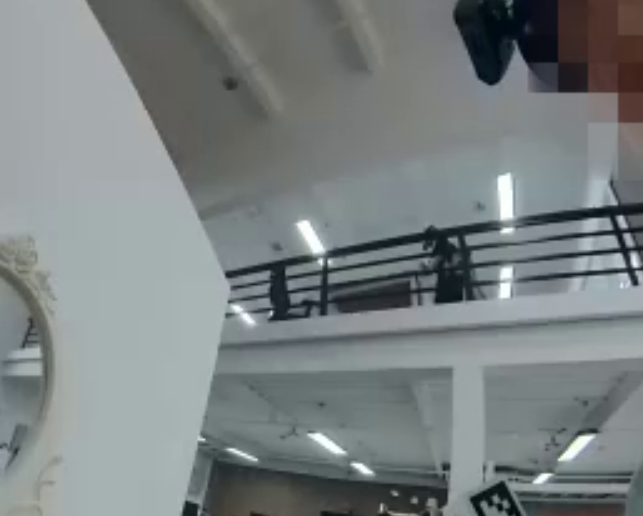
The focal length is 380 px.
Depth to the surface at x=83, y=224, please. The surface at x=83, y=224 sits about 3 ft away.
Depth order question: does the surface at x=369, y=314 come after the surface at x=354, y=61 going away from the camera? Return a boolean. False
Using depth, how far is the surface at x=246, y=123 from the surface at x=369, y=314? It's about 10 ft.
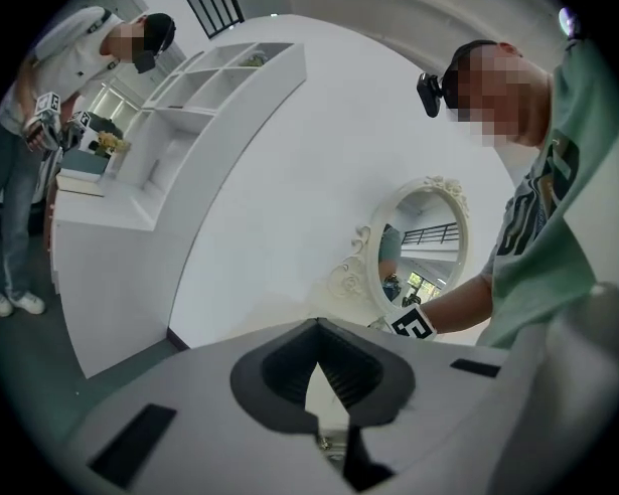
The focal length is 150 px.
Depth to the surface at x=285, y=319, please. The surface at x=285, y=319 sits about 2 ft away.
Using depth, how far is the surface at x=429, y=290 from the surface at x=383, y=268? It's about 1 ft.
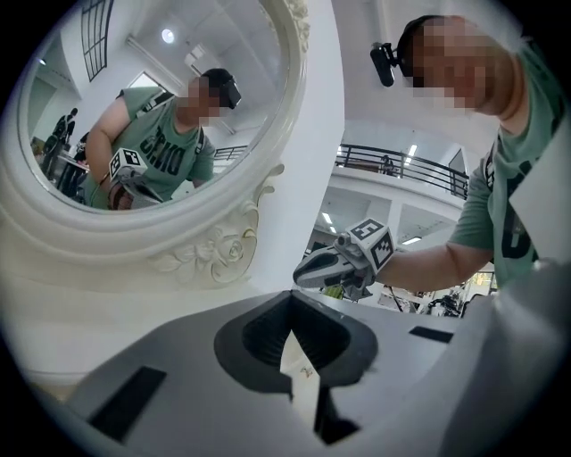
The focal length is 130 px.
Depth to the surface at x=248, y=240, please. The surface at x=248, y=240 sits about 1 ft away.
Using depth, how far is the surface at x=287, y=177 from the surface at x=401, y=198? It's about 9 ft.
